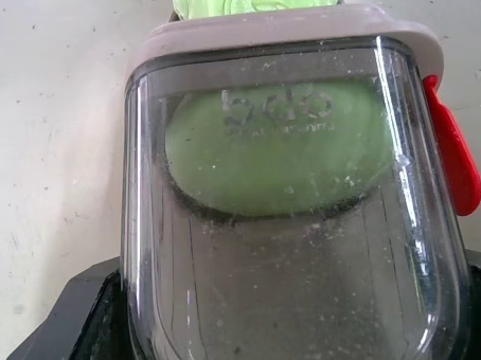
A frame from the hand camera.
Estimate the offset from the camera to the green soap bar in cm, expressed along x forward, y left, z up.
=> [8.4, -0.5, 1.4]
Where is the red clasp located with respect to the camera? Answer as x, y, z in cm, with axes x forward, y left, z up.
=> [10.2, -5.3, 1.7]
